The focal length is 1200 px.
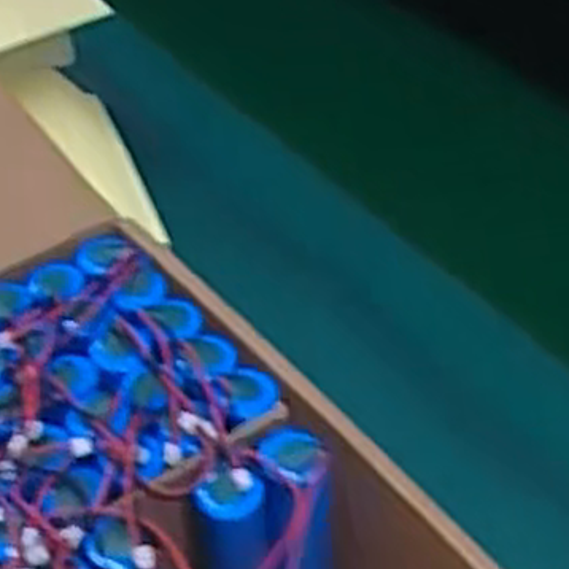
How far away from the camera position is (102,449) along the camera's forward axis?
0.333 m

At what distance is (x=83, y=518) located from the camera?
318mm

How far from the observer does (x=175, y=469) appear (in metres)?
0.334

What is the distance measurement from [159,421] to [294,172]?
8.45 inches

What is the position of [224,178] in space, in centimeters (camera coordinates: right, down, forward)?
(-2.7, -4.7, 53.1)

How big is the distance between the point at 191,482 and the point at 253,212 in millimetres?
209

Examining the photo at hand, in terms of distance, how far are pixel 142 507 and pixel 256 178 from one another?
23.1cm

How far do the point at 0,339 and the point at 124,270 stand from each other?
0.154 feet

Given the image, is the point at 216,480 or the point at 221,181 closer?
the point at 216,480

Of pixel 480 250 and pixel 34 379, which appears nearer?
pixel 34 379

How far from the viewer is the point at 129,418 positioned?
346mm

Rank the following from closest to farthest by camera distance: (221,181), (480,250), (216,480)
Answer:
(216,480) → (221,181) → (480,250)

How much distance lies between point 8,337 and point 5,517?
6.5 cm

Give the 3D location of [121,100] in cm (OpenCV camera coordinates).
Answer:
(-7.6, -8.5, 55.0)

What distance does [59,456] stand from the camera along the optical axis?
0.331 meters

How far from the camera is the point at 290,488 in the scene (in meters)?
0.329

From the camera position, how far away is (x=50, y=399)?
34.9 centimetres

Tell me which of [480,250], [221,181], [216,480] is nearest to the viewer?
[216,480]

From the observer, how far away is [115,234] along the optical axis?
15.73 inches

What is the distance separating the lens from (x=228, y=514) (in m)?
0.326

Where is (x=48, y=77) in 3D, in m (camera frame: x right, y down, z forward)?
(-0.104, -0.091, 0.521)

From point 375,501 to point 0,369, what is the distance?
0.117 m
